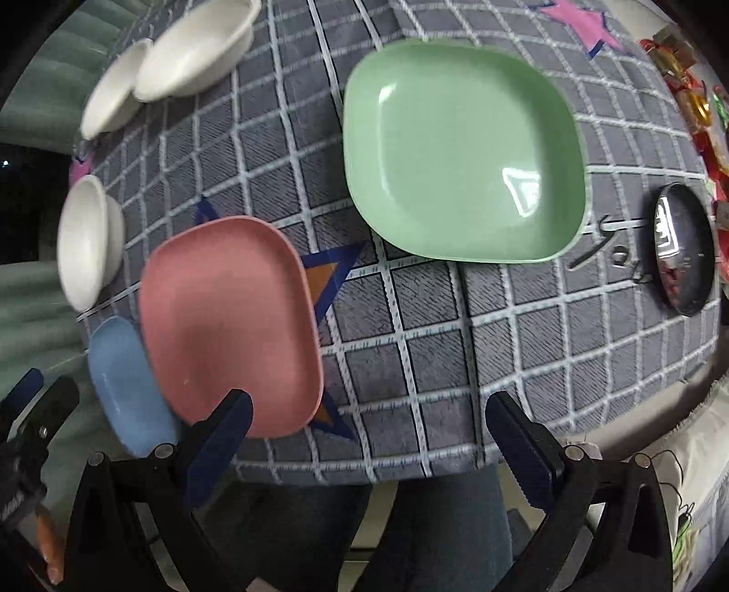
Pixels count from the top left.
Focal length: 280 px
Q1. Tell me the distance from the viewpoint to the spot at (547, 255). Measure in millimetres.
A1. I'd say 132 millimetres.

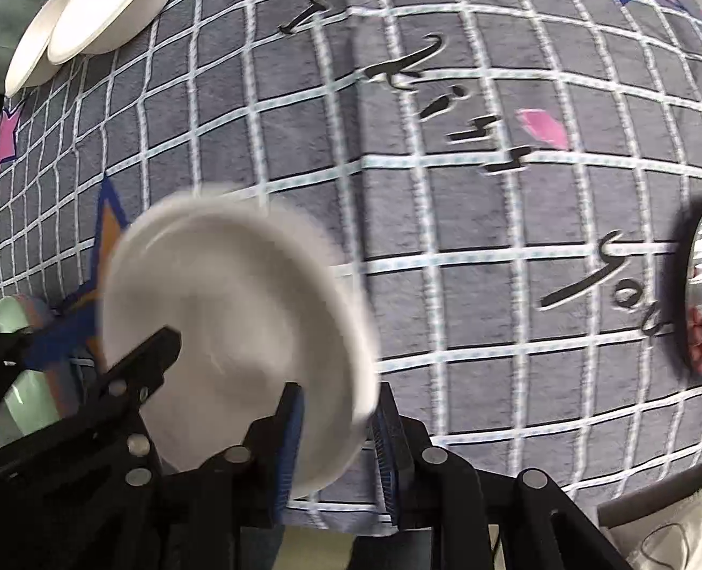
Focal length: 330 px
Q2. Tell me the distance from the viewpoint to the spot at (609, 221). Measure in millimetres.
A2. I'd say 117 millimetres.

